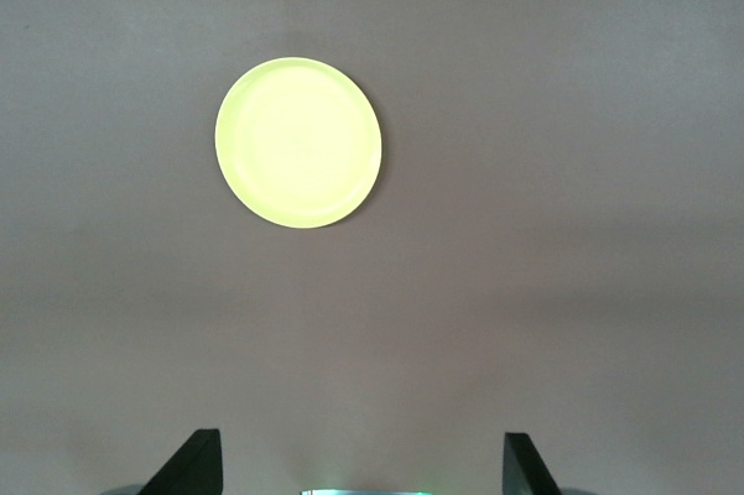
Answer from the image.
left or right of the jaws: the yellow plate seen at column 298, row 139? I'd say left.
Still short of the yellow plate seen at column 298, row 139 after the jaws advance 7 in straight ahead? yes
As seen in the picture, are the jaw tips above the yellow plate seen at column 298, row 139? No.
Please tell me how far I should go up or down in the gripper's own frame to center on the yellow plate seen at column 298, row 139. 6.5 in up.
